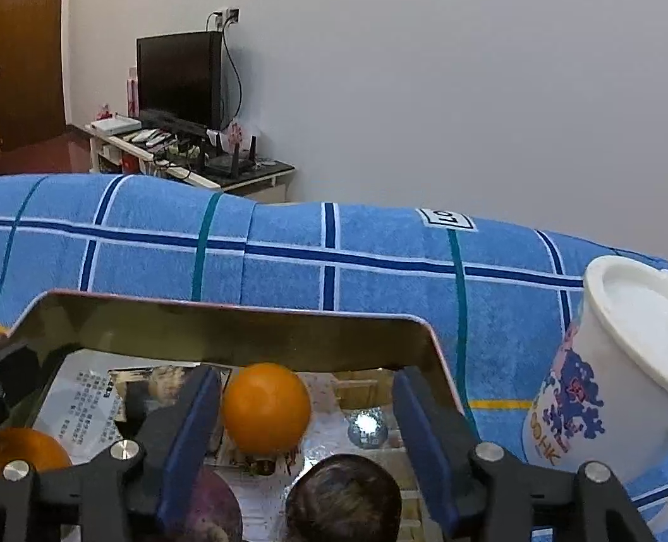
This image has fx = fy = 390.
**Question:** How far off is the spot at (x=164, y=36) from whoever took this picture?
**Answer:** I'd estimate 1533mm.

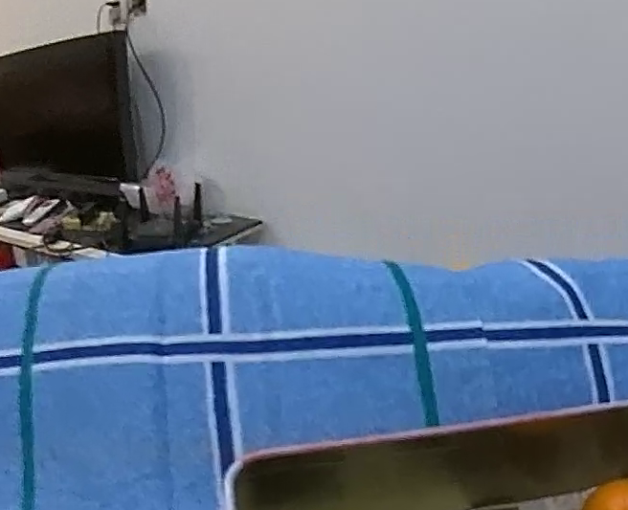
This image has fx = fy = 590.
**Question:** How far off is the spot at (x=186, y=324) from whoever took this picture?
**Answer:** I'd estimate 226mm.

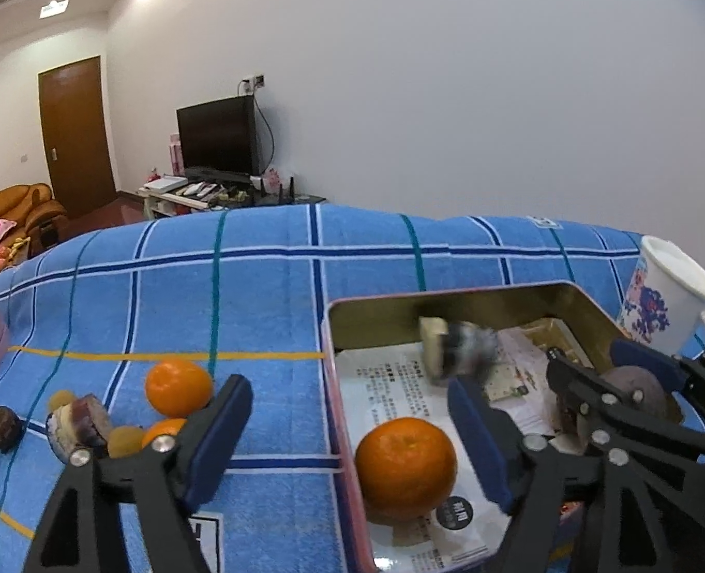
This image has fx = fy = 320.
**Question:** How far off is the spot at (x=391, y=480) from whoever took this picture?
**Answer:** I'd estimate 108mm.

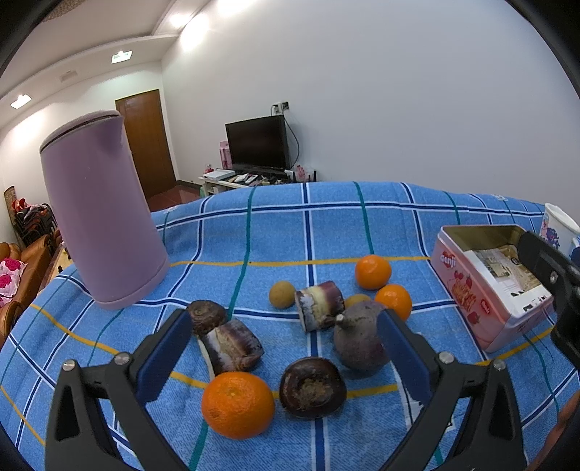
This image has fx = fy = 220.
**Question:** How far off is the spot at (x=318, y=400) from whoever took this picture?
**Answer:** I'd estimate 110mm.

